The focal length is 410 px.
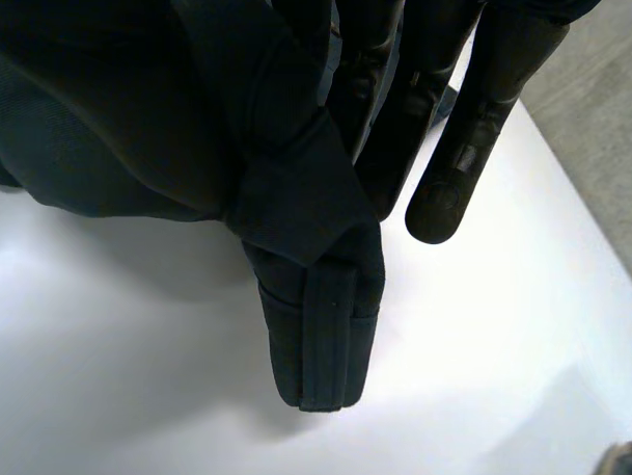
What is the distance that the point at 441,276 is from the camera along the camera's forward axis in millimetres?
302

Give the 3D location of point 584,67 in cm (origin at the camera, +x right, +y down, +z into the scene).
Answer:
(38.4, -24.3, 58.3)

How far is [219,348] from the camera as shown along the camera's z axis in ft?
0.60

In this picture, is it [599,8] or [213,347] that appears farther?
[599,8]

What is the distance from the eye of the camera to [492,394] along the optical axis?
0.895ft

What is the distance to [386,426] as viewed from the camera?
21.5cm

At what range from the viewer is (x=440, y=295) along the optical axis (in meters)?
0.29

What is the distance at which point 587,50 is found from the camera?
57.8 cm

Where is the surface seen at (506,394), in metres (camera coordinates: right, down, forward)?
(0.130, 0.107, 0.282)

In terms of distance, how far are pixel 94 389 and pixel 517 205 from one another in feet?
1.40

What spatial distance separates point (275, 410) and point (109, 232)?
0.360ft

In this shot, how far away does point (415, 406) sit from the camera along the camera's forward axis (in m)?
0.23

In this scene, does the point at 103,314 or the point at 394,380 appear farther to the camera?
the point at 394,380

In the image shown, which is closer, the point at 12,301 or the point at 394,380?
the point at 12,301

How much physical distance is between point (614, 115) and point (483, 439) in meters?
0.52

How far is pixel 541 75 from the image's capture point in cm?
62.9

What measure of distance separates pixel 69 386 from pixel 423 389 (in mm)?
184

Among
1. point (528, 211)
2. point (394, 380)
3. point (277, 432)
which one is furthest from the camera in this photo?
point (528, 211)

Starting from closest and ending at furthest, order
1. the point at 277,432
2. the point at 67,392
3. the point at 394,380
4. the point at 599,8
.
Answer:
the point at 67,392
the point at 277,432
the point at 394,380
the point at 599,8

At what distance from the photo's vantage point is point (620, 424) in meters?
0.35

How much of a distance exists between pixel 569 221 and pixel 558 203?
2.7cm

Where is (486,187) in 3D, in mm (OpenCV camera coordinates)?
(172, -50, 414)

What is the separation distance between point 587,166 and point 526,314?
1.177ft
